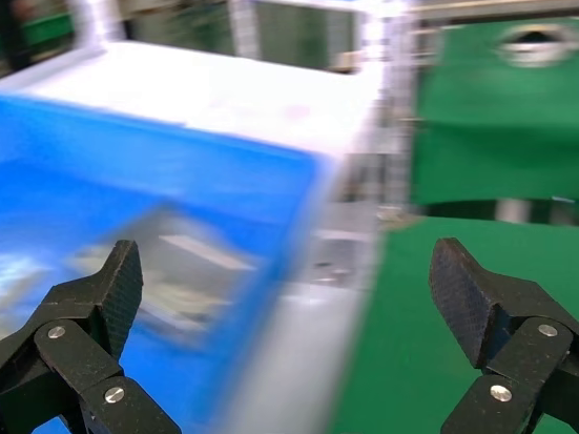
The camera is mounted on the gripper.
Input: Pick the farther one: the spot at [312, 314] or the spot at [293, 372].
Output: the spot at [312, 314]
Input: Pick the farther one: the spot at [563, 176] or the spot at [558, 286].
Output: the spot at [563, 176]
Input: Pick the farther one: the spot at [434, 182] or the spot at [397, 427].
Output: the spot at [434, 182]
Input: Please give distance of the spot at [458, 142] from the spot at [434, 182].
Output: 13.4 cm
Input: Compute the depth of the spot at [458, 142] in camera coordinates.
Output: 127.9 cm
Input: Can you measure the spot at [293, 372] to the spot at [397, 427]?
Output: 24.1 cm
